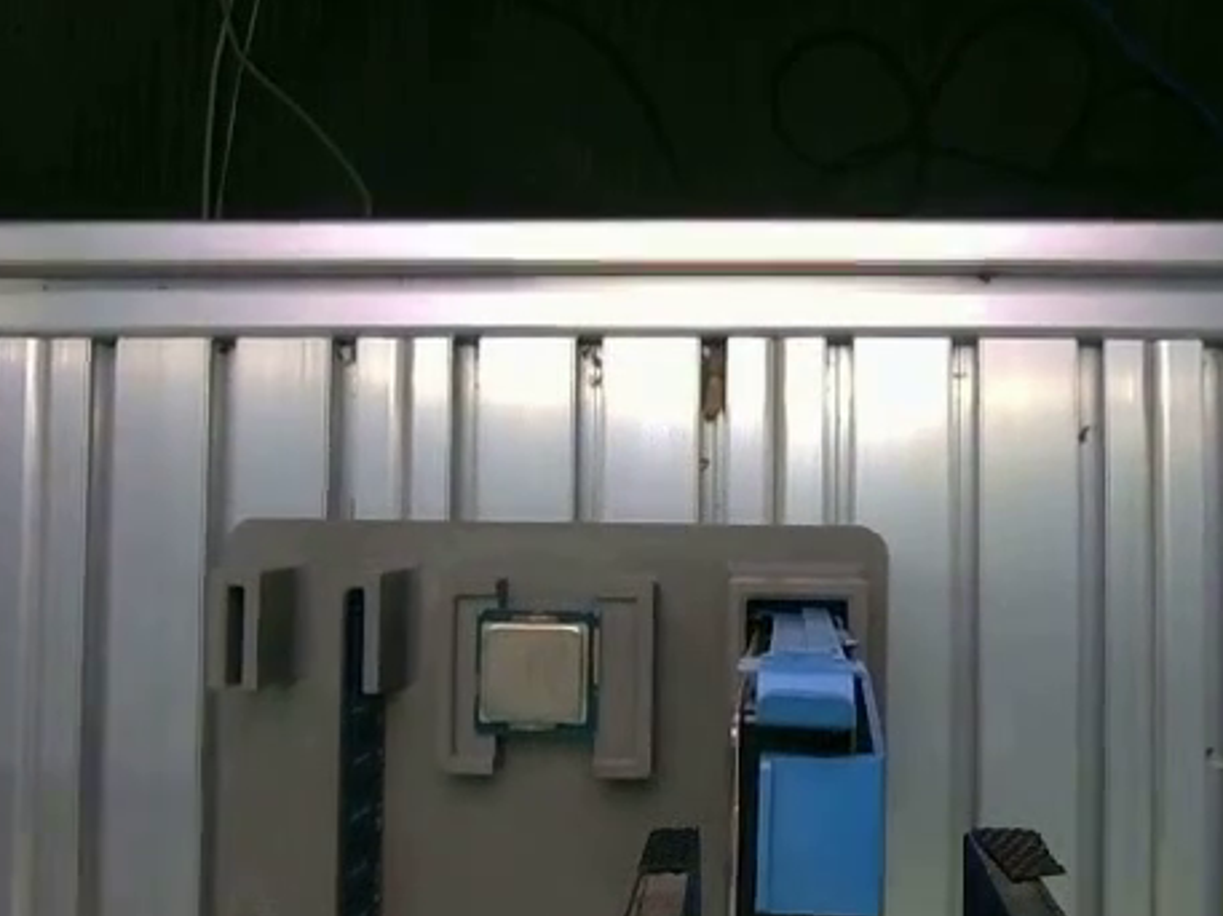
A grasp on the small chip requires a jaw opening of about 3.3 cm.
